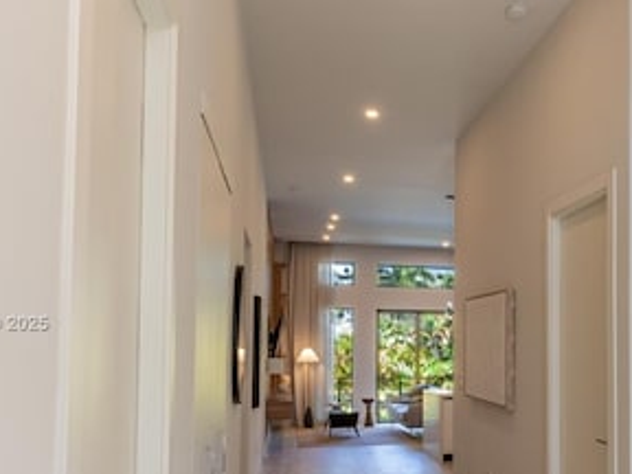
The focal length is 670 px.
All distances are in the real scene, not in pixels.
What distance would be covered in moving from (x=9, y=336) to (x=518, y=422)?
3995 millimetres

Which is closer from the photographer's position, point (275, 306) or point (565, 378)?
point (565, 378)

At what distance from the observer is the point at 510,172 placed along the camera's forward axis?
15.7 ft

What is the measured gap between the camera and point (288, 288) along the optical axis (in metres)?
13.0

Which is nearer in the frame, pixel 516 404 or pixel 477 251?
pixel 516 404

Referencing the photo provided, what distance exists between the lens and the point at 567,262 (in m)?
3.77

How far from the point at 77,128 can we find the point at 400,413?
40.2 feet

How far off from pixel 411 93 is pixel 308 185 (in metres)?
3.33

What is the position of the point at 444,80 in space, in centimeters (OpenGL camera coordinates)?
(97, 115, -503)

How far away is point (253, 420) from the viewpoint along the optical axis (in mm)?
6230

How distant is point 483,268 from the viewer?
529 centimetres

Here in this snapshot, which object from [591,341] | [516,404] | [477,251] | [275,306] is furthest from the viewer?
[275,306]

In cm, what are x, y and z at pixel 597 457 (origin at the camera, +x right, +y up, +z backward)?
(151, -119, -327)

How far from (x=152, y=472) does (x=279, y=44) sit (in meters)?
3.52

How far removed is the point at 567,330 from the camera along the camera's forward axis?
369 cm

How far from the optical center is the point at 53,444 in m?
1.01

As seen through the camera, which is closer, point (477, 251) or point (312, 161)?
point (477, 251)

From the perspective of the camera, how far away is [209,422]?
277 centimetres

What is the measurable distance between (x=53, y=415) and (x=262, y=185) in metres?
6.46

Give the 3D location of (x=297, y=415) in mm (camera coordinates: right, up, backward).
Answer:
(-324, -3380, -12624)

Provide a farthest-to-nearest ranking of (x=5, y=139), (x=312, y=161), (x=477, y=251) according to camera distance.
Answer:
1. (x=312, y=161)
2. (x=477, y=251)
3. (x=5, y=139)

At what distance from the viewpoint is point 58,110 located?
105 cm

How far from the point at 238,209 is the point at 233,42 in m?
0.92
